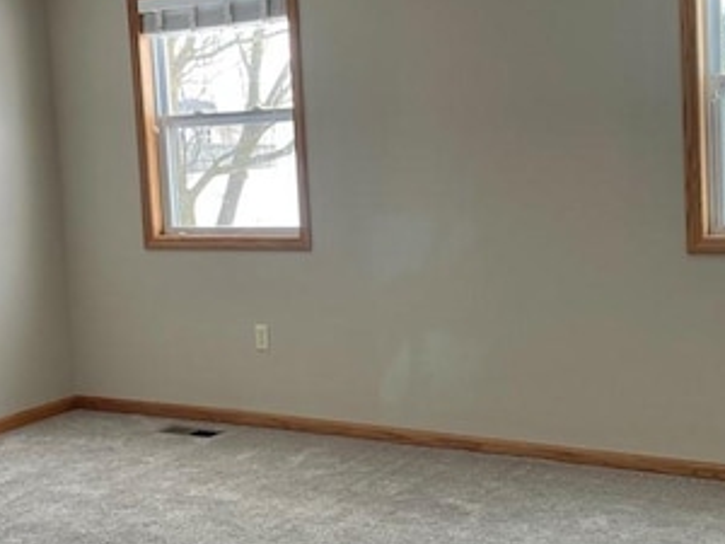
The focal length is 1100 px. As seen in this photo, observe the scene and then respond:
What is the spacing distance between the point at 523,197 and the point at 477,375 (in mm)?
753

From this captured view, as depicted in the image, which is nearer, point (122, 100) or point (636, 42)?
point (636, 42)

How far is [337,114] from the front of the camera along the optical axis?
4.66 metres

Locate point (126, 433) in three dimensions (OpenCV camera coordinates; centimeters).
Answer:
(-107, 73, 501)

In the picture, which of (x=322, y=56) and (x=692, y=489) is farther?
(x=322, y=56)

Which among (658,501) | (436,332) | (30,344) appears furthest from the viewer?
(30,344)

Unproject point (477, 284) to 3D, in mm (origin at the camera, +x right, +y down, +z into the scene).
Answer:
(455, 45, 4404)

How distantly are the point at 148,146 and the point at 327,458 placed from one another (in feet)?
5.79

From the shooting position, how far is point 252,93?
5.00 m

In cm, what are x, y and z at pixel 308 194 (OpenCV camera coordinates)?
(-24, -34, 478)

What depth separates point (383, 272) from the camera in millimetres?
4634

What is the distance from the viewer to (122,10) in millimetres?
5157

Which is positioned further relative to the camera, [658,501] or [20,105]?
[20,105]

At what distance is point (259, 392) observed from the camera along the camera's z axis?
5.03 meters

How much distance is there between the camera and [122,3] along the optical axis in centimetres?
515

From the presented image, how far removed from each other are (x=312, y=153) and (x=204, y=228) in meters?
0.79

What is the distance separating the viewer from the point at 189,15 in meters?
4.99

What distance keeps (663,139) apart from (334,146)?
4.62ft

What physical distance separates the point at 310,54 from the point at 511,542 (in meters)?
2.25

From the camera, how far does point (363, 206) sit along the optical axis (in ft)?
15.2

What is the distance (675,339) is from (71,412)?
3.00 m

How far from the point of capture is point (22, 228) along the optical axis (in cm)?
529

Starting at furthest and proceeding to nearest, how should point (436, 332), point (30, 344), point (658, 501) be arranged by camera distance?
1. point (30, 344)
2. point (436, 332)
3. point (658, 501)
